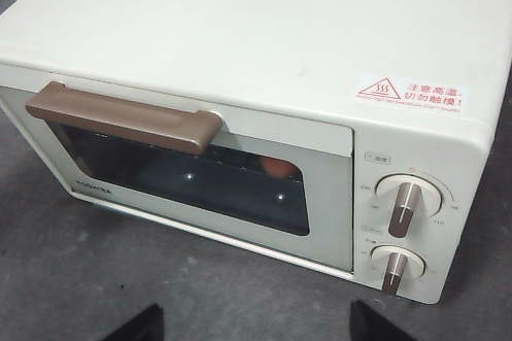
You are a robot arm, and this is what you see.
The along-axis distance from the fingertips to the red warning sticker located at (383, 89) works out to 6 in.
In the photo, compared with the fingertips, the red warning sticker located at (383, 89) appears higher.
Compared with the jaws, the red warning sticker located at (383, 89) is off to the right.
